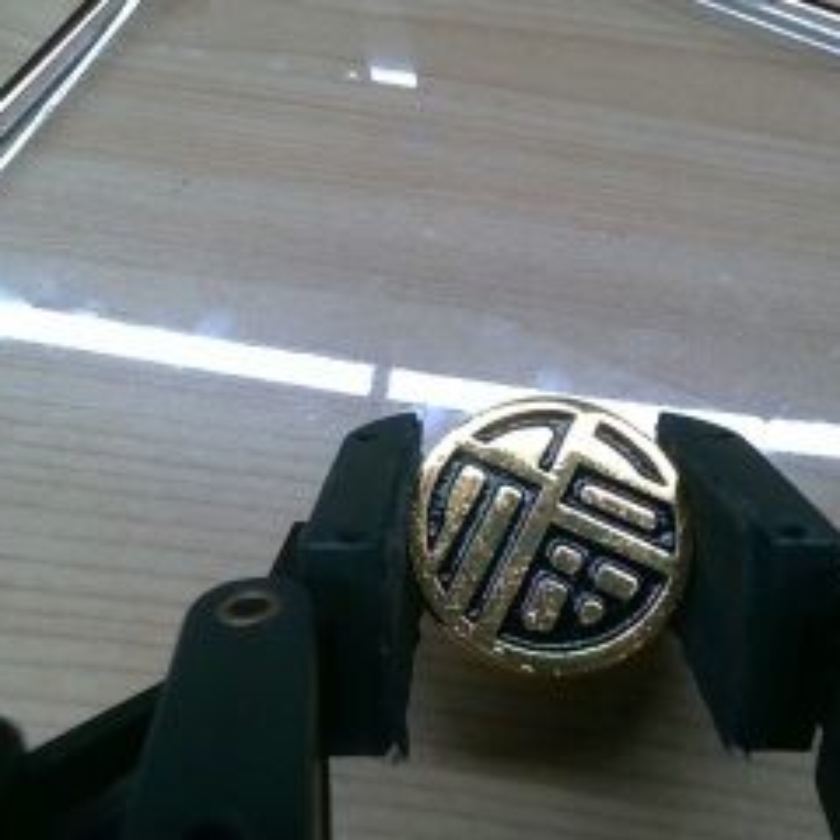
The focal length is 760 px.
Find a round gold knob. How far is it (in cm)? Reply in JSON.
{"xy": [551, 547], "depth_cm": 8.3}
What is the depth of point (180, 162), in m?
0.141
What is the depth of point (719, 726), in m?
0.078
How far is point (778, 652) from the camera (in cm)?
7.2
